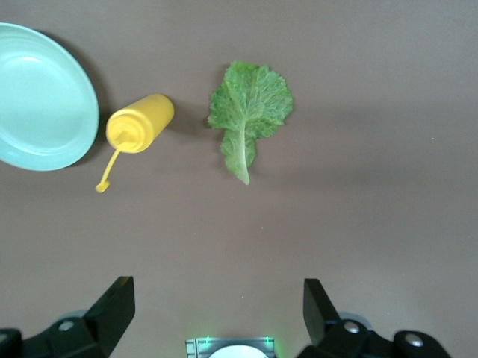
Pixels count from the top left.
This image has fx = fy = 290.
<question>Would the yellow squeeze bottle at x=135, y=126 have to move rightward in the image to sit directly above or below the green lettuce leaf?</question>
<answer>Yes.</answer>
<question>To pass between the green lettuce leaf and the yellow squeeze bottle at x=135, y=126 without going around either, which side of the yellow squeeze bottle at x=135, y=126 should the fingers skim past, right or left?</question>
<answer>Right.</answer>
